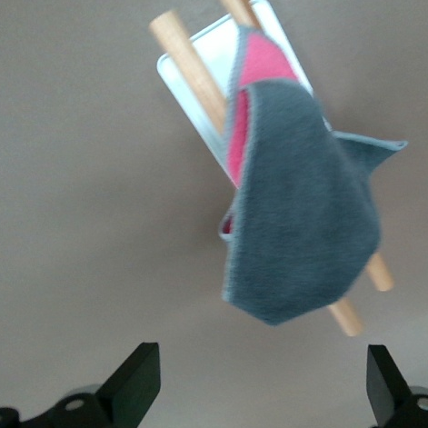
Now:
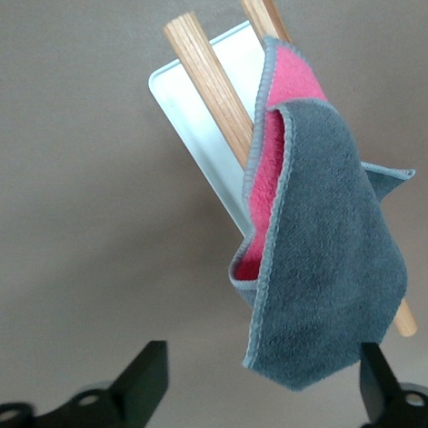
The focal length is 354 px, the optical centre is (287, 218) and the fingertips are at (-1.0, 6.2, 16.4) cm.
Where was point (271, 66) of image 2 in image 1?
[242, 51]
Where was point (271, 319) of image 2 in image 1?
[244, 262]
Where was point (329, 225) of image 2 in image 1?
[296, 187]
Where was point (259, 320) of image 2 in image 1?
[233, 262]
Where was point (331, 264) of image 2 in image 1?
[298, 220]
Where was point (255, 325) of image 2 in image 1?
[230, 266]
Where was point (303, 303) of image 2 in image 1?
[271, 250]
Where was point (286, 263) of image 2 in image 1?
[256, 216]
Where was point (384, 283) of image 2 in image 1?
[353, 240]
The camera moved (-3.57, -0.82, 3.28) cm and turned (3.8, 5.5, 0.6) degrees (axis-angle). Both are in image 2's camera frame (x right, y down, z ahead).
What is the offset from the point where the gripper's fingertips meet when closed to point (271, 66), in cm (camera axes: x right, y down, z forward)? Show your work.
Match in image 1: (242, 51)
Lens distortion: small
Without the rotation = (242, 51) rotated by (-3.8, -5.5, -0.6) degrees = (207, 77)
Disparity in x = 207 - 271 = -64 px
Pixels from centre = 207 - 287 = -80 px
Depth = (focal length * move right - pixels from centre * move ahead) / disparity = (354 * (-3.57) - (-80) * 3.28) / (-64) = (-1263.78 - (-262.4)) / (-64) = -1001.38 / (-64) = 15.6 cm
Right of the camera = (x - centre x) * depth / focal length = (271 - 287) * 15.6 / 354 = -0.7 cm
Down from the camera = (y - centre y) * depth / focal length = (66 - 218) * 15.6 / 354 = -6.7 cm
From the fingertips = (right, down, depth) - fingertips = (-0.7, -6.7, 15.6) - (-1.0, 6.2, 16.4) = (0.3, -12.9, -0.8) cm
If I closed now, would that point be between the fingertips? no
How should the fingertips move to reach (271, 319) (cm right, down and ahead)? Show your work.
Match in image 1: (244, 262)
Lens distortion: small
Without the rotation = (244, 262) rotated by (-3.8, -5.5, -0.6) degrees = (209, 288)
Disparity in x = 209 - 271 = -62 px
Pixels from centre = 209 - 287 = -78 px
Depth = (focal length * move right - pixels from centre * move ahead) / disparity = (354 * (-3.57) - (-78) * 3.28) / (-62) = (-1263.78 - (-255.84)) / (-62) = -1007.94 / (-62) = 16.3 cm
Right of the camera = (x - centre x) * depth / focal length = (271 - 287) * 16.3 / 354 = -0.7 cm
Down from the camera = (y - centre y) * depth / focal length = (319 - 218) * 16.3 / 354 = 4.7 cm
From the fingertips = (right, down, depth) - fingertips = (-0.7, 4.7, 16.3) - (-1.0, 6.2, 16.4) = (0.3, -1.5, -0.1) cm
If I closed now, would that point be between the fingertips? maybe
